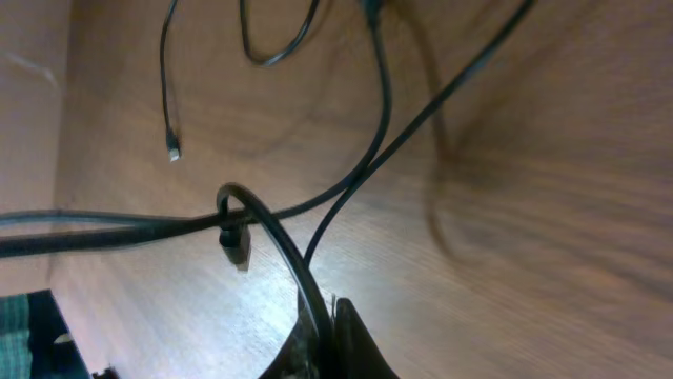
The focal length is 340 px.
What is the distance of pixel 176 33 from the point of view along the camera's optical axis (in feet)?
1.049

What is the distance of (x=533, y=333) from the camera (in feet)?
0.422

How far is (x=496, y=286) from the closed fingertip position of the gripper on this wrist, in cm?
7.9

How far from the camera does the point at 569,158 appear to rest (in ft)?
0.402

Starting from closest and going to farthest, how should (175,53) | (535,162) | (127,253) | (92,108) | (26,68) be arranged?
1. (535,162)
2. (175,53)
3. (127,253)
4. (92,108)
5. (26,68)

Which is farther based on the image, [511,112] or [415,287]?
[415,287]

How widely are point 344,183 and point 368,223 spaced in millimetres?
26

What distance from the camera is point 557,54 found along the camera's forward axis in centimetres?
12.5

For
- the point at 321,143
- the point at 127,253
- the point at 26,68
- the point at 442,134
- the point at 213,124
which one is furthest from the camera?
the point at 26,68

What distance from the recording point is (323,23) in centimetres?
20.0

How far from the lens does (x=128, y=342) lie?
37.9 centimetres

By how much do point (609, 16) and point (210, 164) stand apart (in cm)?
25.4

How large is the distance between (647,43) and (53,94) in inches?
29.84

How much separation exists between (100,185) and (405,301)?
0.452 metres

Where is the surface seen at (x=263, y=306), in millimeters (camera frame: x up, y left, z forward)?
(-80, 47, 230)

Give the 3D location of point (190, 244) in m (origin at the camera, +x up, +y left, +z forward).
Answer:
(-0.048, 0.123, 0.294)

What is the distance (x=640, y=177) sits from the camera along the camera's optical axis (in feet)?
0.361

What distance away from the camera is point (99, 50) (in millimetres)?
465

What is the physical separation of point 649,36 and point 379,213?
119 millimetres

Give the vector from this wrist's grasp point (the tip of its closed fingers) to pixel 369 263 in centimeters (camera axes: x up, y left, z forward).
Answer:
(-0.4, -1.9, 8.2)

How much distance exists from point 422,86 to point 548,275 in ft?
0.311

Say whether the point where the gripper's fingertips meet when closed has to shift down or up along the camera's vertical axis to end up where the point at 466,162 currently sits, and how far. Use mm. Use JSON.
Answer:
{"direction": "up", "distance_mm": 46}

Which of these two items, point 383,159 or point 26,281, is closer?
point 383,159

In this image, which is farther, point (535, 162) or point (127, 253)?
point (127, 253)

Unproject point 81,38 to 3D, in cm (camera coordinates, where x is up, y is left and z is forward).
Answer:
(23.2, 39.0, 52.3)

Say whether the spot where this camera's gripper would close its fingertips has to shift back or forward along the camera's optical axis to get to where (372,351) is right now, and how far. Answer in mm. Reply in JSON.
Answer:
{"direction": "back", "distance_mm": 31}

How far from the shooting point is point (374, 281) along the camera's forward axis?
6.87 inches
